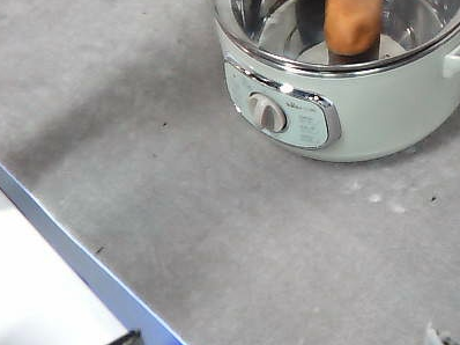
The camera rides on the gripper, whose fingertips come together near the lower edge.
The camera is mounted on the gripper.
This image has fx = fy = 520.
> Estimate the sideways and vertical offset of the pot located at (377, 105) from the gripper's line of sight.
Relative to where the gripper currently aims, the pot lies 6.9 cm to the right and 2.2 cm up.
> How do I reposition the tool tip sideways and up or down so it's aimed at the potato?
The planar move that aligns the end effector with the potato is 5.6 cm to the right and 9.6 cm up.
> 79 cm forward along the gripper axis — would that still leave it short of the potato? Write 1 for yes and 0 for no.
0
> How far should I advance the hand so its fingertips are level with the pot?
In the pointing direction, the distance still to close between the jaws and the pot is 32.2 cm.
